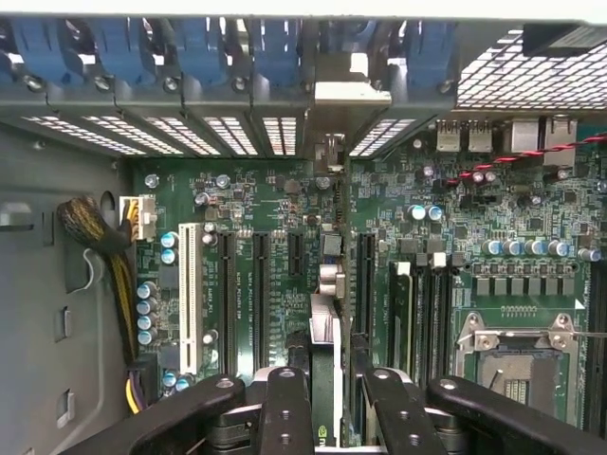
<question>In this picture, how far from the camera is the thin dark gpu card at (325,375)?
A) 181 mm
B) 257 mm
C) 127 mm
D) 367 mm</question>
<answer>C</answer>
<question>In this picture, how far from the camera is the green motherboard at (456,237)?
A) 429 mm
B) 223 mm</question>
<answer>B</answer>
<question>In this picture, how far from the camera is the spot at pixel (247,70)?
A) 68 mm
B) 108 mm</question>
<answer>B</answer>
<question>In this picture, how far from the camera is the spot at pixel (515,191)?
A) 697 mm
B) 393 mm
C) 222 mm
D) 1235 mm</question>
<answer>C</answer>
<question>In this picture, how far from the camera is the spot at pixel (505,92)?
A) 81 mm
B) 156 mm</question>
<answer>B</answer>
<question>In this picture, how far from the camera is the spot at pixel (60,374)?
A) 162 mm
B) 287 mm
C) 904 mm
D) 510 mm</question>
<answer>A</answer>
